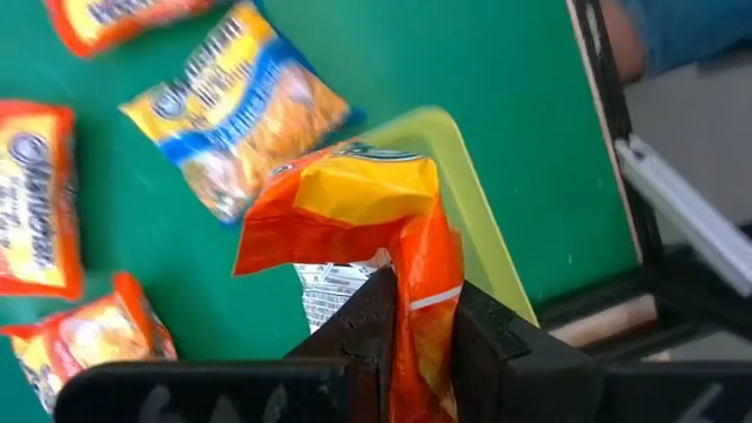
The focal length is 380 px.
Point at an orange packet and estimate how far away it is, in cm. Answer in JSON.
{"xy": [40, 259], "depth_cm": 27.7}
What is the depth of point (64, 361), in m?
0.276
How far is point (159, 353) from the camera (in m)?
0.293
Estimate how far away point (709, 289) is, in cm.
28.7
